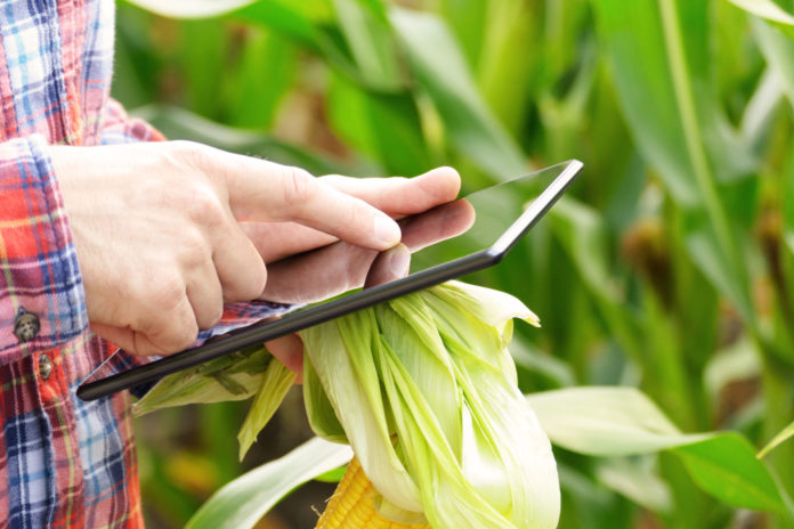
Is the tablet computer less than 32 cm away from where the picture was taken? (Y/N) N
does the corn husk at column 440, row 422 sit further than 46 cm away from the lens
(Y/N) Y
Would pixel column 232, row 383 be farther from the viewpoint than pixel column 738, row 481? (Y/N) N
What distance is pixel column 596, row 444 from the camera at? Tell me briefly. Roughly 92.8 cm.
